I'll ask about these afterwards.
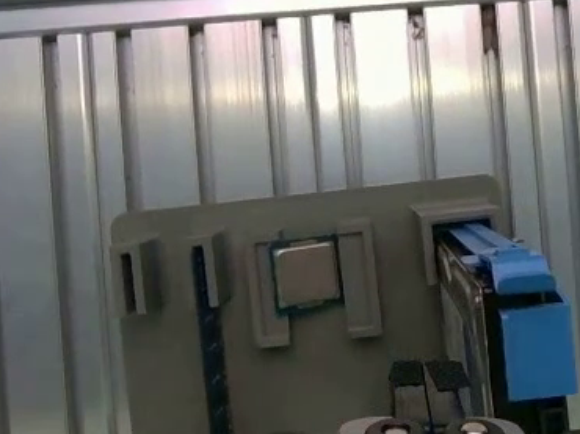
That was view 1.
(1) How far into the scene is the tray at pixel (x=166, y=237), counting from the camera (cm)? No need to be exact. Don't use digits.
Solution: Thirty-three centimetres
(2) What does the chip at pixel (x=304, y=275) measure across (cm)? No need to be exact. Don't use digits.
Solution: Three centimetres
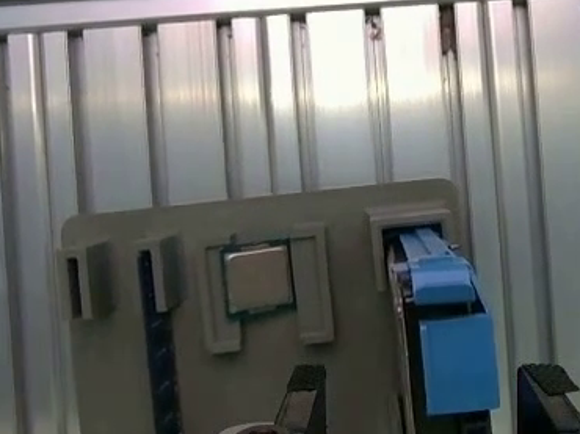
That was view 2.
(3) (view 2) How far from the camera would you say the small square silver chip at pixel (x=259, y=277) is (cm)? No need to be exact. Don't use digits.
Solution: Thirty-one centimetres
